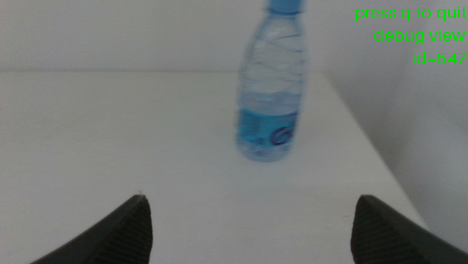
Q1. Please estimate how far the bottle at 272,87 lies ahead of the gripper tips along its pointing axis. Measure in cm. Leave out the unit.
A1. 19.6

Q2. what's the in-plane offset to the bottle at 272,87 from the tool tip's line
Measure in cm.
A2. right: 2.8, up: 0.4

